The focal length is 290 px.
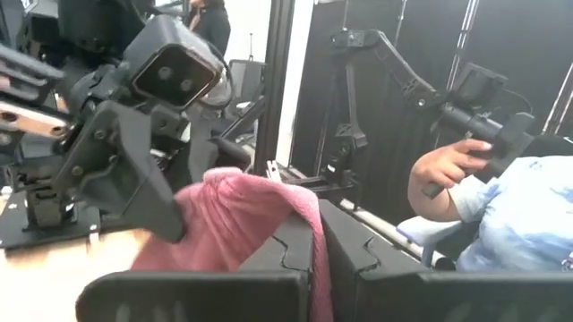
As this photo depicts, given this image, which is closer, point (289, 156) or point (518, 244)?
point (518, 244)

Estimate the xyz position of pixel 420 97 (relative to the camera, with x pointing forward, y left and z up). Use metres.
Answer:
(0.591, -0.270, 0.135)

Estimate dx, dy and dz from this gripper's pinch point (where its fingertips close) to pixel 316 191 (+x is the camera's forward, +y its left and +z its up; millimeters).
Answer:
(606, -59, -50)

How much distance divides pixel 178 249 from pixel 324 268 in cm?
8.6

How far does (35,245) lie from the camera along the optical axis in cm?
41.7

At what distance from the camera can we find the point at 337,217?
0.289 ft

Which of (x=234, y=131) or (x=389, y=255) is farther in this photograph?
(x=234, y=131)

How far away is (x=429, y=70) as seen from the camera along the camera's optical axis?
189.0 cm

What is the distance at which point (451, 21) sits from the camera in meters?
1.735

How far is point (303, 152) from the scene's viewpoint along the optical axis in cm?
323.1

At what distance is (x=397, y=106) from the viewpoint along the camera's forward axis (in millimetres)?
2176

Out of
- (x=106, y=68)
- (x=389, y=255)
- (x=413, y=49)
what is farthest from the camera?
(x=413, y=49)

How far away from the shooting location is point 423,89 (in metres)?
0.587

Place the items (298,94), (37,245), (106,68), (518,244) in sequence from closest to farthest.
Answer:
1. (106,68)
2. (37,245)
3. (518,244)
4. (298,94)

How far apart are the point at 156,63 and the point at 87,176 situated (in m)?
0.076

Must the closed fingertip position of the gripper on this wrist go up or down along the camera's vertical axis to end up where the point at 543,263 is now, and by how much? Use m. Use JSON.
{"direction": "down", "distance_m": 0.183}

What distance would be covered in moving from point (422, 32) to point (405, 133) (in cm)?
69.0

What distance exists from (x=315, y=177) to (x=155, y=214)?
26.32 inches

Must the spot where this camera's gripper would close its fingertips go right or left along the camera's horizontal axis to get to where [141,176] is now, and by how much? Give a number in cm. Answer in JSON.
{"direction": "left", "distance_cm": 8.7}

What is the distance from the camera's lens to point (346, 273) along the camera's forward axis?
6.8cm

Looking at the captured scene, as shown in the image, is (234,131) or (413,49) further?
(413,49)

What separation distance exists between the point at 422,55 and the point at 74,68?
2118mm

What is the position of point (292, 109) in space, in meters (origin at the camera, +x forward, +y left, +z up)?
(3.443, -0.046, 0.642)

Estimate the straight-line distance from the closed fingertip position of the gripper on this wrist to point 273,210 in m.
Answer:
0.016

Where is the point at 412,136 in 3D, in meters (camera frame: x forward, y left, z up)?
(2.101, -0.900, 0.199)

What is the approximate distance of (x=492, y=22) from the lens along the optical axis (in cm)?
156.2

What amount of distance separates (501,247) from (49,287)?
824 millimetres
